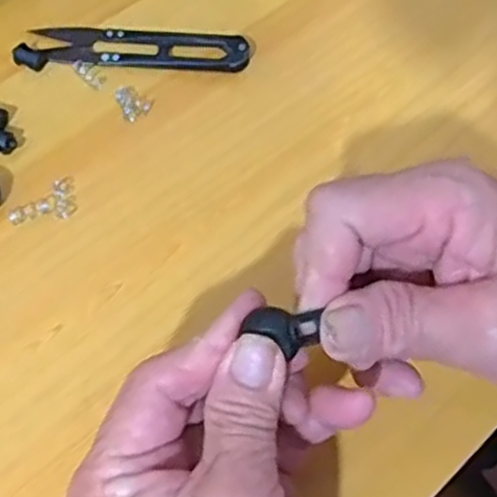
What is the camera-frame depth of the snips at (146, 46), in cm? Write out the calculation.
Edge pixels: (15, 48), (253, 52)
Actual size across the line of sight ≈ 10.9 cm
Size in pixels = √((253 - 15)² + (52 - 48)²) = 238 px
Focal length ≈ 750 px
Distance from the camera = focal length · actual size / size in pixels = 750 · 10.9 / 238 = 34.3 cm
